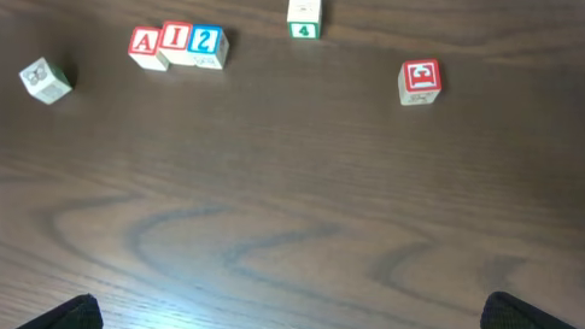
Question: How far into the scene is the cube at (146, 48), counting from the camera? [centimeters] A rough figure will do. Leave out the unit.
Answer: 38

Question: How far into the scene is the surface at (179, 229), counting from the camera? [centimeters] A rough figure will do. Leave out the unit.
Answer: 37

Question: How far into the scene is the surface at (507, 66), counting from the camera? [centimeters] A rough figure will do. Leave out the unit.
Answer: 37

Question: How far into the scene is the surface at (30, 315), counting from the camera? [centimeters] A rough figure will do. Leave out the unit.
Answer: 36

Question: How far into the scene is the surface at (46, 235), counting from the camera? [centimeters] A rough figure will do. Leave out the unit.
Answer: 38

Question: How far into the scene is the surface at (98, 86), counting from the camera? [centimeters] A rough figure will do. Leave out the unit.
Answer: 41

